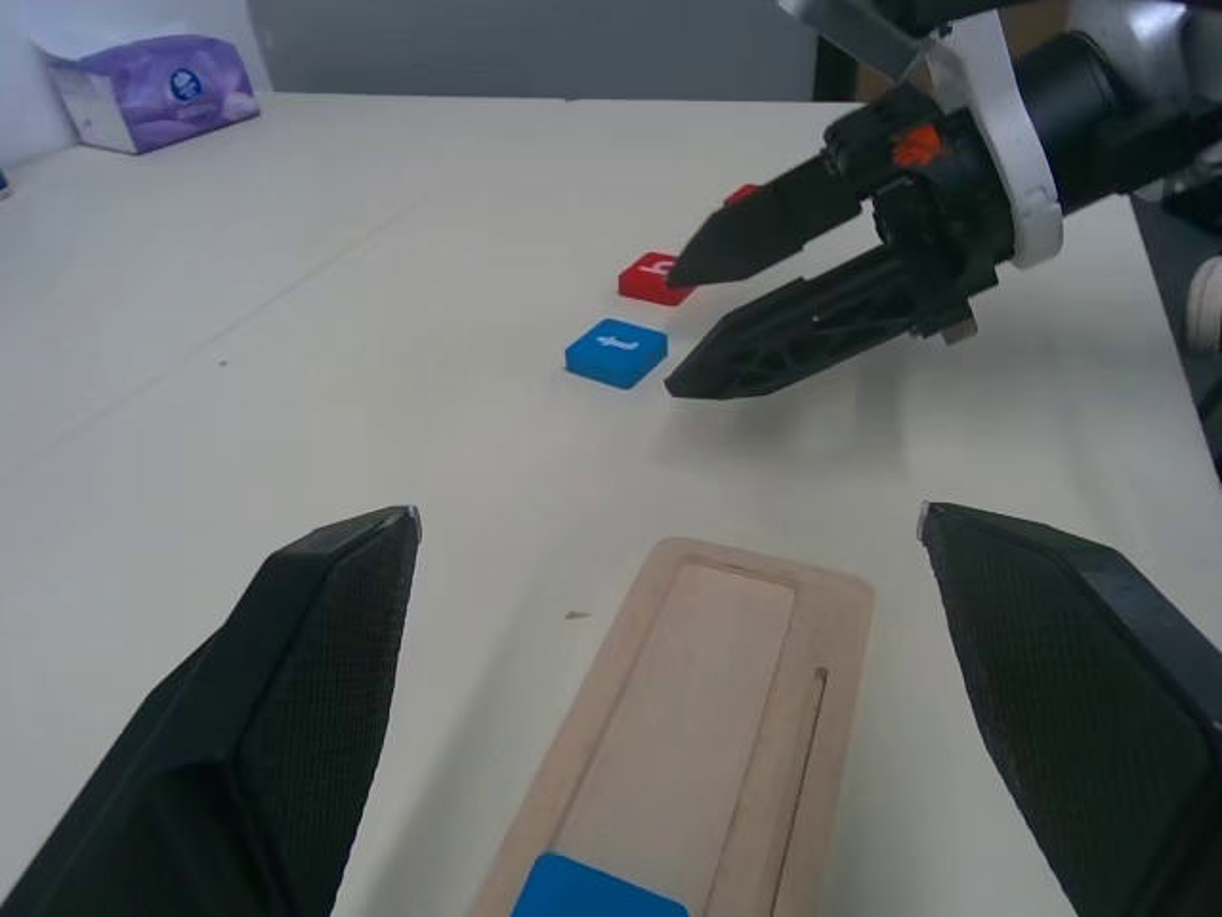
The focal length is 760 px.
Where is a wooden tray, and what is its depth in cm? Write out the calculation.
Position in the image: (690, 774)
Edge pixels: (561, 724), (839, 776)
Span in pixels = √((839 - 561)² + (776 - 724)²) = 283 px
Physical span ≈ 6.2 cm
Distance from the camera = focal length · physical span / span in pixels = 760 · 6.2 / 283 = 16.7 cm
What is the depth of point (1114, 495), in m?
0.22
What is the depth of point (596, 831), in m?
0.15
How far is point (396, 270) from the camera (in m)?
0.38
